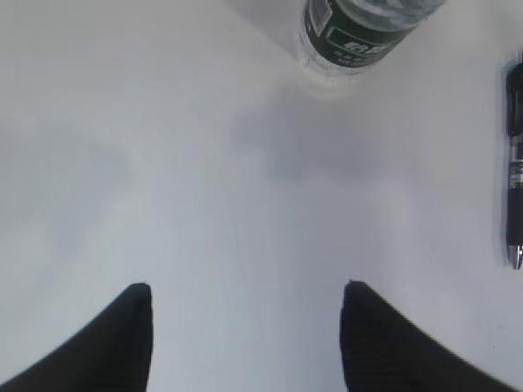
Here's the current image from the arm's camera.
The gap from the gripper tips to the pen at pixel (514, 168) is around 0.245 metres.
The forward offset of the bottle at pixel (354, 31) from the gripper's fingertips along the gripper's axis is 0.124 metres.
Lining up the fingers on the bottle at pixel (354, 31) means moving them 0.052 metres to the right and 0.072 metres up.
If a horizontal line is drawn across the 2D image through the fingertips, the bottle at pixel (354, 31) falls above it.
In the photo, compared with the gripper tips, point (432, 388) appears lower.
